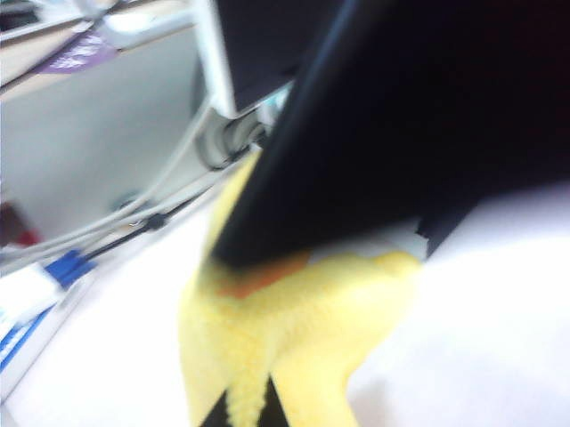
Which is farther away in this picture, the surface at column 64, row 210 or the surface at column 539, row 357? the surface at column 64, row 210
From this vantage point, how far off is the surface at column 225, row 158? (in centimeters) 48.4 centimetres
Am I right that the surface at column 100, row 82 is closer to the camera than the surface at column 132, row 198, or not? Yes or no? yes
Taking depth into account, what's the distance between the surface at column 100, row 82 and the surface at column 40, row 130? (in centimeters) 6.5 centimetres
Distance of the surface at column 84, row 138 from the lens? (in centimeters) 37.1 centimetres
